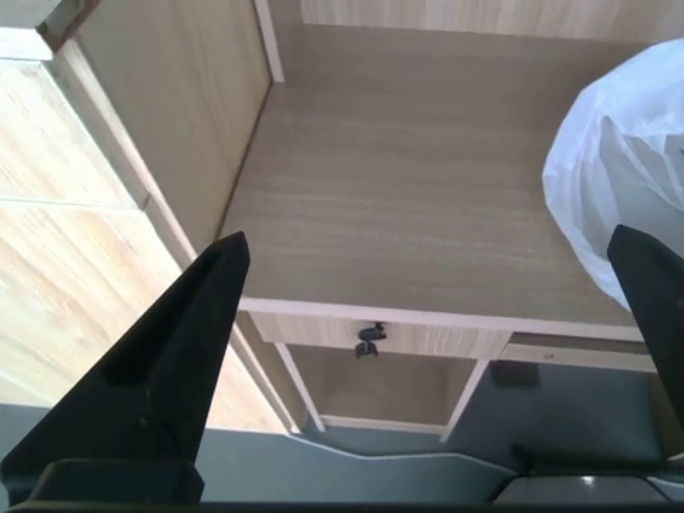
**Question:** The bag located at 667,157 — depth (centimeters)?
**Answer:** Maybe 52.5 centimeters.

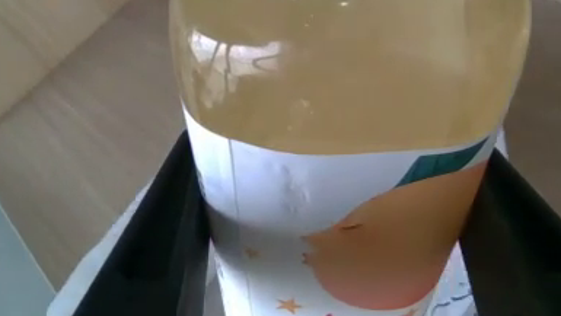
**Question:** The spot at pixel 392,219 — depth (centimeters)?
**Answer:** Maybe 8.6 centimeters.

